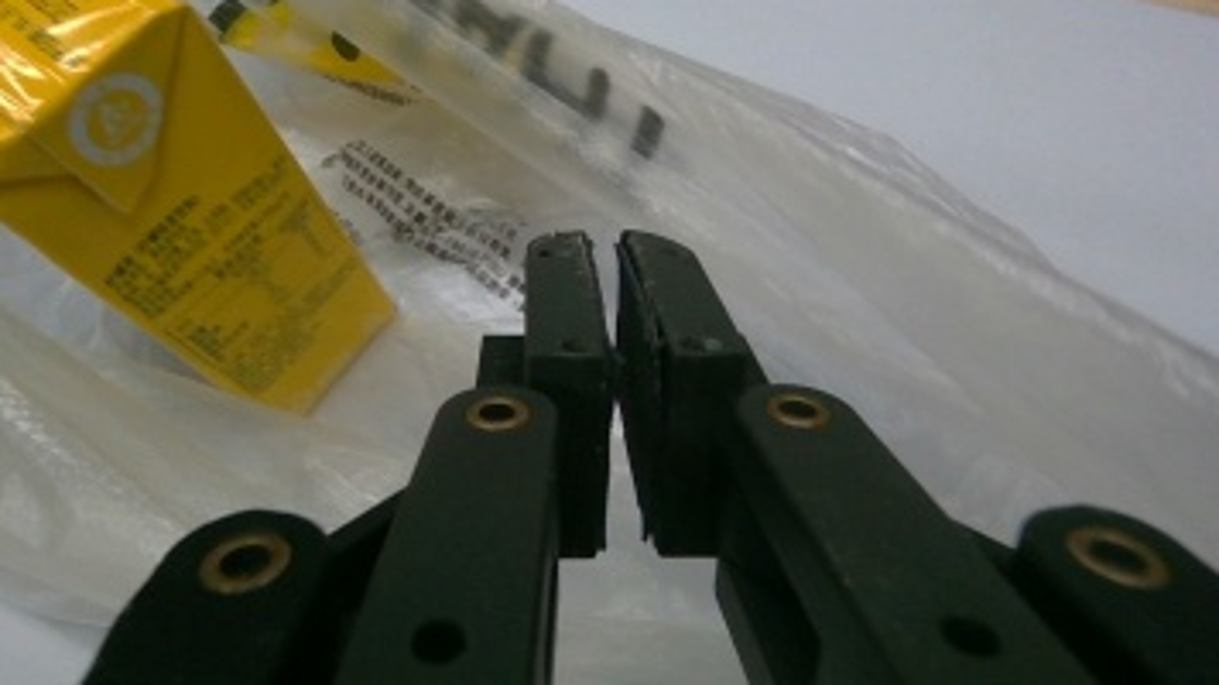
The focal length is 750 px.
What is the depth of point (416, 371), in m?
0.191
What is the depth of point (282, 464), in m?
0.183
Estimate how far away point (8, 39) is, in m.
0.105
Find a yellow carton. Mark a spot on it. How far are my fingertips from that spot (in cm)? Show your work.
Where the fingertips would meet: pixel (618, 316), depth: about 11.2 cm
Yellow carton: pixel (49, 77), depth: about 10.2 cm
Forward = object depth - fingertip depth = 10.2 - 11.2 = -1.0 cm
Right of the fingertips: about -7.9 cm
Down from the fingertips: about -3.4 cm
Straight-line distance = sqrt(forward^2 + right^2 + down^2) = sqrt((-1.0)^2 + (-7.9)^2 + (-3.4)^2) = 8.7 cm
